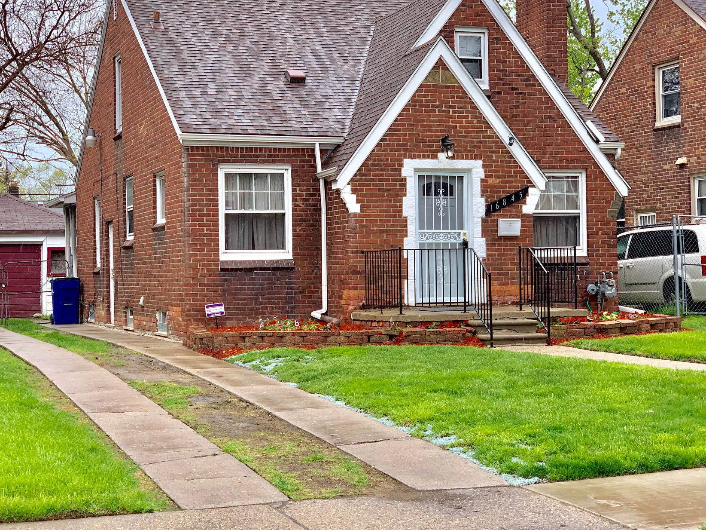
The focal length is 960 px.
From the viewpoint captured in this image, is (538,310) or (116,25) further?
(116,25)

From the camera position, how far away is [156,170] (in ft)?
62.4

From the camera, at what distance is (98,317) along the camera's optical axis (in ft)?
80.3

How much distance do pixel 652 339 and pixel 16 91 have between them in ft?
86.4

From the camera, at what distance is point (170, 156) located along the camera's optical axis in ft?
58.8

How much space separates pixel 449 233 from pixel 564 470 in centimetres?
1017

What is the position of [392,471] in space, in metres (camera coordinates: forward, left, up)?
(7.53, -0.31, -1.62)

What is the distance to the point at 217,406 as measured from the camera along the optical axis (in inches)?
409

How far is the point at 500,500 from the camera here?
675cm

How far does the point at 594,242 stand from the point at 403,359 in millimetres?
7419

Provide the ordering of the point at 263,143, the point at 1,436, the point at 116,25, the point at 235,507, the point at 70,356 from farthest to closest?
the point at 116,25, the point at 263,143, the point at 70,356, the point at 1,436, the point at 235,507

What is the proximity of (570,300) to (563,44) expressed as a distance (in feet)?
19.9

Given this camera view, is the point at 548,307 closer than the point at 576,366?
No

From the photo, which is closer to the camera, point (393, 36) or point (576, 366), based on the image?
point (576, 366)

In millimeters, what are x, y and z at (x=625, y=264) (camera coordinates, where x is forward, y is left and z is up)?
(21773, -6176, 12)

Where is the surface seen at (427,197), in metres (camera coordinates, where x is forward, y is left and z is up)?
(17.23, -1.34, 1.22)

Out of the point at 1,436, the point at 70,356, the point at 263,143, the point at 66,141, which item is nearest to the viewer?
the point at 1,436

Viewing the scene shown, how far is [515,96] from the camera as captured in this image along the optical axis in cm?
1847

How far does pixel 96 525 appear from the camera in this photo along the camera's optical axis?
6.06 m

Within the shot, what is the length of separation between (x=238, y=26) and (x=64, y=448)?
13.9 metres

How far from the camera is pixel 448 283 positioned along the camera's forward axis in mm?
16738

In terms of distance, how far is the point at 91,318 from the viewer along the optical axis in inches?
1000

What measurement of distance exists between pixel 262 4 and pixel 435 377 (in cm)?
1234
